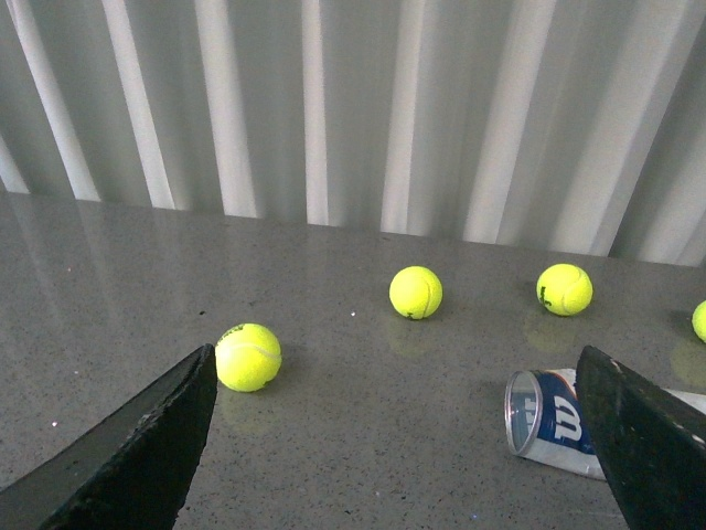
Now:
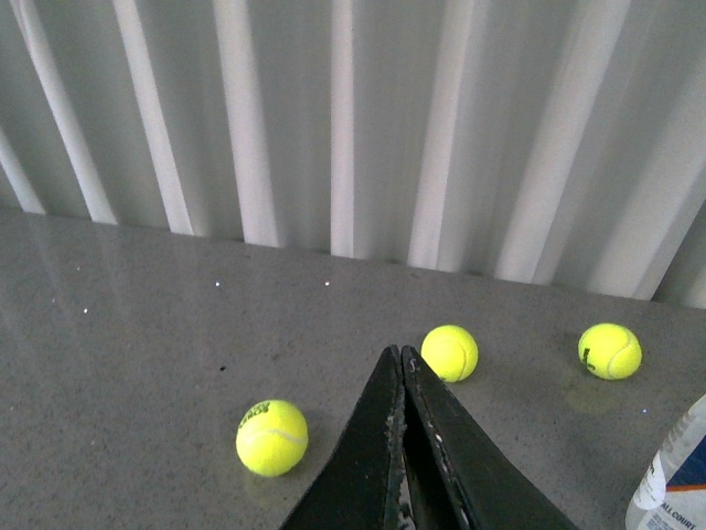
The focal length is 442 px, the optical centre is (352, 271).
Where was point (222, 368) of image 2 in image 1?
[201, 312]
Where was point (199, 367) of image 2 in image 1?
[179, 312]
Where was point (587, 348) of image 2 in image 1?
[543, 286]
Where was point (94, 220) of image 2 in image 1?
[77, 197]
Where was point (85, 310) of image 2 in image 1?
[69, 269]
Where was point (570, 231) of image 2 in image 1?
[529, 190]
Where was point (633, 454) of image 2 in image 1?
hidden
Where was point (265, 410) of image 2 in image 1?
[240, 329]
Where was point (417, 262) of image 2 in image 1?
[389, 228]
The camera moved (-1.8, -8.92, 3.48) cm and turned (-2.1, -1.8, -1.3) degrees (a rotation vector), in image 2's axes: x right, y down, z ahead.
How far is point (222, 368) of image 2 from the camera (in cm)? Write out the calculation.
Same point in image 1: (201, 312)
Lens distortion: small
Without the rotation = (201, 312) rotated by (2.1, 1.8, 1.3) degrees = (216, 292)
Shift in y = 292 - 368 = -76 px
Pixels from centre = 292 - 271 = 21 px
Depth = (focal length · move down - pixels from centre · move ahead) / shift = (442 · (-8.92) - 21 · 3.48) / (-76) = (-3942.64 - 73.08) / (-76) = -4015.72 / (-76) = 52.8 cm
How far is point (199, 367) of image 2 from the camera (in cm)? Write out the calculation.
Same point in image 1: (179, 312)
Lens distortion: small
Without the rotation = (179, 312) rotated by (2.1, 1.8, 1.3) degrees = (195, 292)
Shift in y = 292 - 367 = -75 px
Pixels from centre = 292 - 271 = 21 px
Depth = (focal length · move down - pixels from centre · move ahead) / shift = (442 · (-8.92) - 21 · 3.48) / (-75) = (-3942.64 - 73.08) / (-75) = -4015.72 / (-75) = 53.5 cm
